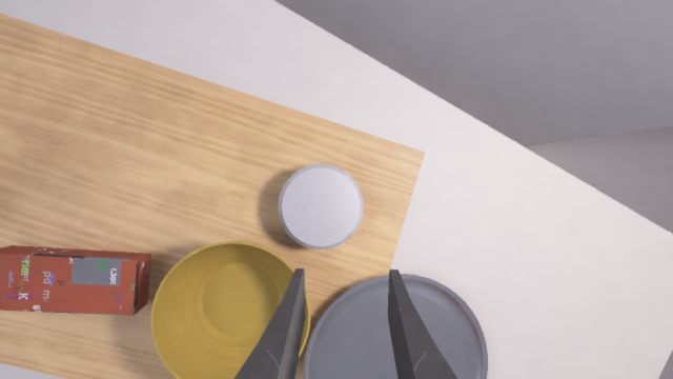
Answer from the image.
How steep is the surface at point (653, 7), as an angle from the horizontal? 90 degrees.
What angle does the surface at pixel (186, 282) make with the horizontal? 59 degrees.
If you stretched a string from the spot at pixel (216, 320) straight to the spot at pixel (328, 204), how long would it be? 6.6 in.
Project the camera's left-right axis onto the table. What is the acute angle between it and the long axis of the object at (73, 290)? 5 degrees.
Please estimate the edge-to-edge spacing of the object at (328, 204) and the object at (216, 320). 0.9 in.
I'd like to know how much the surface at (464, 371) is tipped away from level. 7 degrees.
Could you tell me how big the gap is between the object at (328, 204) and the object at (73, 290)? 5.3 in.
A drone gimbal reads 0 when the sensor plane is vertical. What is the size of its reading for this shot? 83 degrees.
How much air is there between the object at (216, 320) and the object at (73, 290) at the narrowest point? 1.2 in.
